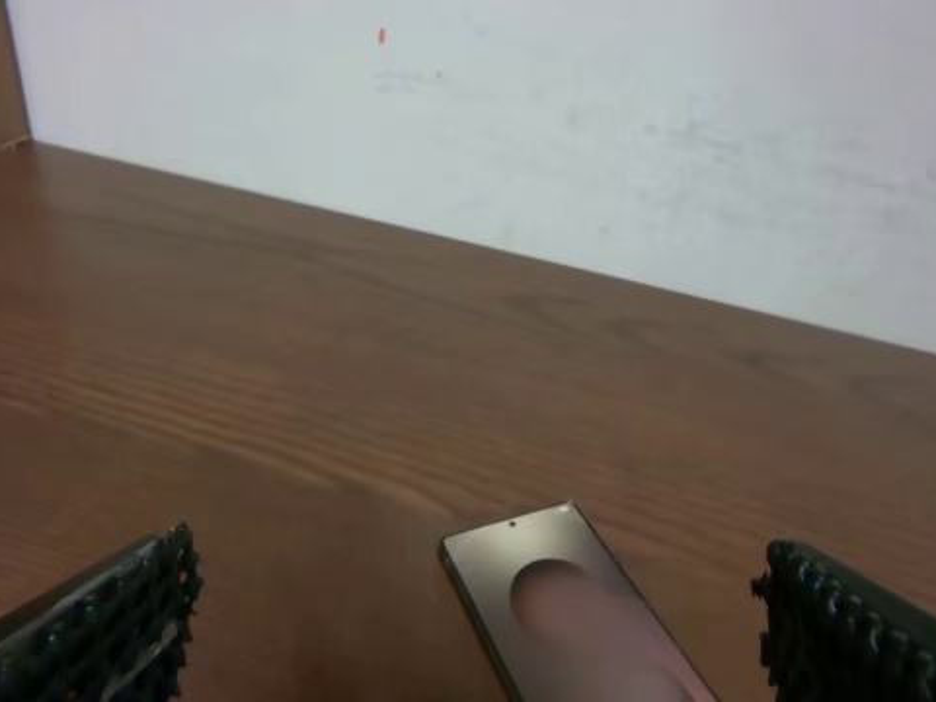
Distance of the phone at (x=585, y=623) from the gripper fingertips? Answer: 0.213 metres
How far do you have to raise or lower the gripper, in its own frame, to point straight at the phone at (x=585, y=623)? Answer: down: 0.163 metres
